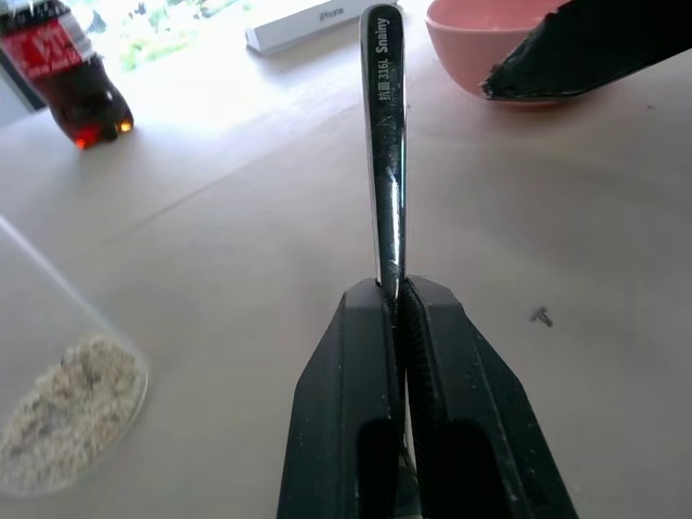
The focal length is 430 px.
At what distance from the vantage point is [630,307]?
13.7 cm

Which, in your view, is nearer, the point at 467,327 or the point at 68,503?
the point at 467,327

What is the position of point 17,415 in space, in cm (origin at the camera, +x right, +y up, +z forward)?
(-12.2, -5.9, 15.2)

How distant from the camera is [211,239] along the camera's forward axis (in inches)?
8.75

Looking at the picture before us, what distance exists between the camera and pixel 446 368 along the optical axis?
0.215ft

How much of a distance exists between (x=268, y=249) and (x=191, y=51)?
435 mm

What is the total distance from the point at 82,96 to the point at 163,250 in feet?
0.72

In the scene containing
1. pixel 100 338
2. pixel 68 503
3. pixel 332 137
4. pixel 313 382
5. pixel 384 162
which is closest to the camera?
pixel 313 382

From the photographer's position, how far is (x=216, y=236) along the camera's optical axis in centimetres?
22.3

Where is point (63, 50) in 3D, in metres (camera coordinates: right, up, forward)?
(-0.223, 0.156, 0.326)

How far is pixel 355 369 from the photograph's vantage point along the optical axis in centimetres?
6.5

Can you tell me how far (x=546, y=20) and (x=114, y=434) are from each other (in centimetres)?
19.3

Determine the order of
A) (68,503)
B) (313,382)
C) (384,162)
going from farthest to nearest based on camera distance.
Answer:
(68,503), (384,162), (313,382)

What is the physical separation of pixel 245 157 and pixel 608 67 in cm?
21.2

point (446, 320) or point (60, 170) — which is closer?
point (446, 320)

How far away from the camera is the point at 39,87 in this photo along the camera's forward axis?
1.078 feet

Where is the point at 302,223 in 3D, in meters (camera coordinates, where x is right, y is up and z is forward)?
(-0.025, 0.016, 0.214)

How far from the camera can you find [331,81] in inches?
13.90

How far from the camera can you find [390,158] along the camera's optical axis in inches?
3.92

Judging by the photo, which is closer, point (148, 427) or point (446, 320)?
point (446, 320)

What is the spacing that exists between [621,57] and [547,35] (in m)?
0.02

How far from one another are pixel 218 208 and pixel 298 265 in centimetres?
8.2

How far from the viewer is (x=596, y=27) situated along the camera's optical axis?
13.1 cm
